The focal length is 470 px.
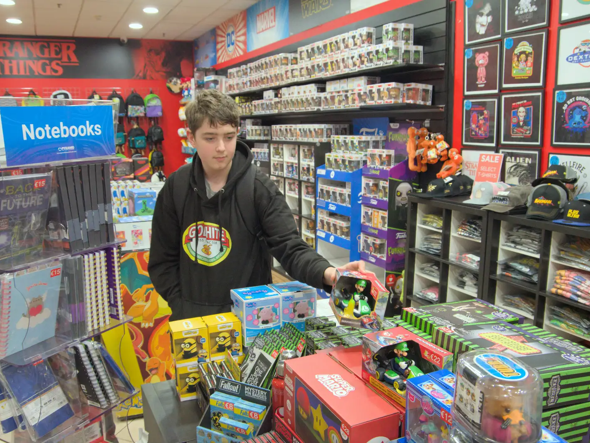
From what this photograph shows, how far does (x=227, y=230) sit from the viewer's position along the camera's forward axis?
2057 mm

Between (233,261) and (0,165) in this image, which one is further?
(233,261)

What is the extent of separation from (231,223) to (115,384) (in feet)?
2.83

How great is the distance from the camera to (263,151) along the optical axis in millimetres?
6576

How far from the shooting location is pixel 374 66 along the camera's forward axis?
166 inches

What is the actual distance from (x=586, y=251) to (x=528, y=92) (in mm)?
1224

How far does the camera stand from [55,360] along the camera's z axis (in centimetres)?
185

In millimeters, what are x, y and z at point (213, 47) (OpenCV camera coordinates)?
(-1611, -3409, 9195)

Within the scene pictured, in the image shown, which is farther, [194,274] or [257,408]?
[194,274]

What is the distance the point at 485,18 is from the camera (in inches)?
142

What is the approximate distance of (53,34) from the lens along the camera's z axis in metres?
8.92

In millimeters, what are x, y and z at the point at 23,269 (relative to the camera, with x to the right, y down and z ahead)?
(-976, 172, 1662)

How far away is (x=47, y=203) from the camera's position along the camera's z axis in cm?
179

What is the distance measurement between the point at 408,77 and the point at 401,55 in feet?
1.32

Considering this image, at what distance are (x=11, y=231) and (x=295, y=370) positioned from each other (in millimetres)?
1168

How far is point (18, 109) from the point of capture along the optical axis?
5.46 ft

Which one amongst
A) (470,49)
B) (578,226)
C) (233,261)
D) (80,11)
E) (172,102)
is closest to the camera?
(233,261)

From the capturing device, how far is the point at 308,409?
120 cm

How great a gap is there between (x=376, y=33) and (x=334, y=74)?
0.57 m

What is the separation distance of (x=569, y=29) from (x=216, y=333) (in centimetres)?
294

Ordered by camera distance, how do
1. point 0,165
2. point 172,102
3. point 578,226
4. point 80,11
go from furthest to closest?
point 172,102 > point 80,11 > point 578,226 > point 0,165

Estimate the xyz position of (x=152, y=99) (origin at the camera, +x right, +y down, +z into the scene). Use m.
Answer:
(-2.97, -2.53, 9.68)

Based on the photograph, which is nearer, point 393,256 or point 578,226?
point 578,226
